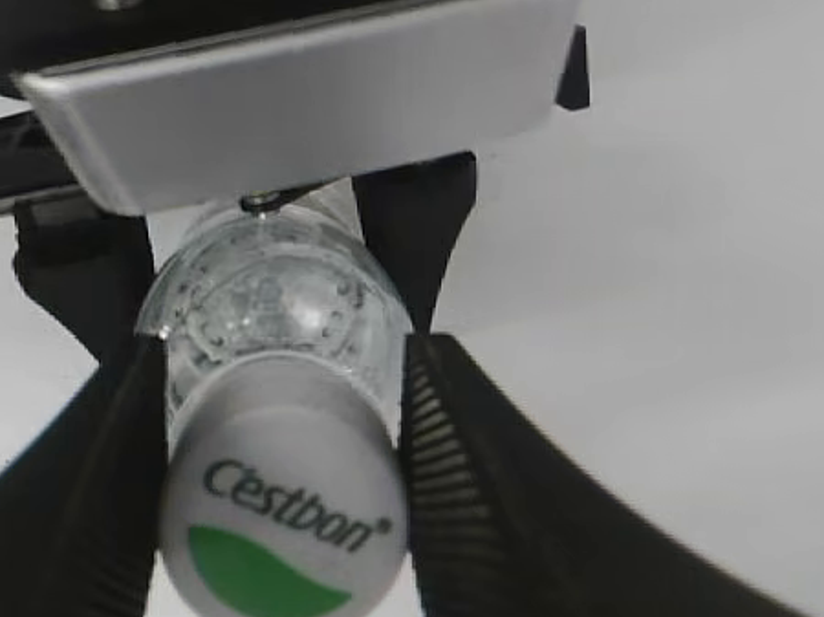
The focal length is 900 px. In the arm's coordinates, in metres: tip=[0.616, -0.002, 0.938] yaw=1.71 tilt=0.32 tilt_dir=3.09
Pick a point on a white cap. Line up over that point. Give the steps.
White cap: at (279, 533)
Going straight down, the gripper lands at: (288, 404)
Gap right in the picture ≈ -0.002 m
Gap up in the picture ≈ -0.011 m
Picture right, in the arm's axes = (cos(yaw), sin(yaw)) = (cos(1.71), sin(1.71)) = (-0.139, 0.990)
Picture up, in the arm's axes = (-sin(yaw), cos(yaw)) = (-0.990, -0.139)
Move = gap right * picture right + gap up * picture up = -0.002 * (-0.139, 0.990) + (-0.011) * (-0.990, -0.139) = (0.011, 0.000) m
Goal = tip + move = (0.616, -0.002) + (0.011, 0.000) = (0.627, -0.002) m
Distance to move = sqrt(0.011^2 + 0.000^2) = 0.011 m
Lined up to begin with (within 0.02 m)? 0.011 < 0.02, so yes
